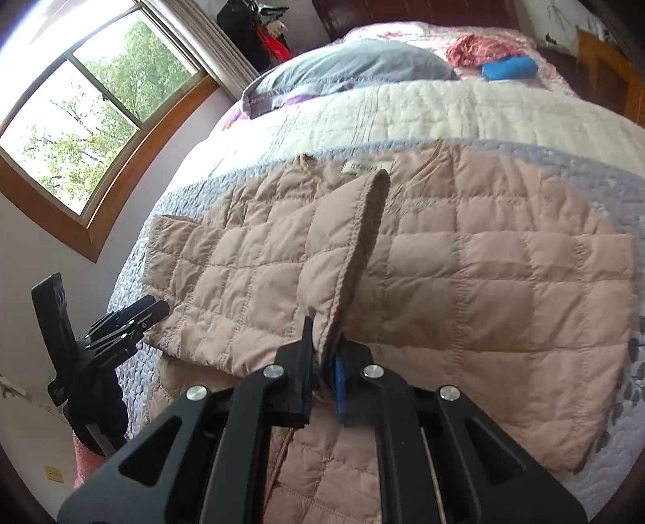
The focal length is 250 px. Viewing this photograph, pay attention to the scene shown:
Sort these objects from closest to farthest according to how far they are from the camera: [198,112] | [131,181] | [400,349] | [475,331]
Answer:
[475,331], [400,349], [131,181], [198,112]

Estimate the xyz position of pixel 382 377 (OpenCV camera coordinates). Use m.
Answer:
(0.019, 0.036, 0.073)

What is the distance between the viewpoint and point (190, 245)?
27.7cm

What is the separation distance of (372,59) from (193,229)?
662 mm

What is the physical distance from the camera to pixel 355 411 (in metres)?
0.064

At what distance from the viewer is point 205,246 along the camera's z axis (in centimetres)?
27.0

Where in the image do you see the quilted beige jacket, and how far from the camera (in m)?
(464, 274), 0.162 m

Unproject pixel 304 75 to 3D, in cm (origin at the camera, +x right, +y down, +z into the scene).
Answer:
(-6.6, -61.7, 63.4)

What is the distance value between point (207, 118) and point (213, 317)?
170.0cm

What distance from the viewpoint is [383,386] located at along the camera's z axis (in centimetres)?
6.8

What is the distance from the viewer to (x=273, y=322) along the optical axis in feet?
0.591

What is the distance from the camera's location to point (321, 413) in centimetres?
16.8

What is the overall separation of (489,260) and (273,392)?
0.171m

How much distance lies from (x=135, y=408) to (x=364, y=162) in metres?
0.542

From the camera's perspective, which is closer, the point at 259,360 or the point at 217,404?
the point at 217,404

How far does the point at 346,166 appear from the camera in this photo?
27.1cm

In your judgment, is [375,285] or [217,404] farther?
[375,285]

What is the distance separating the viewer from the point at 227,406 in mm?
65
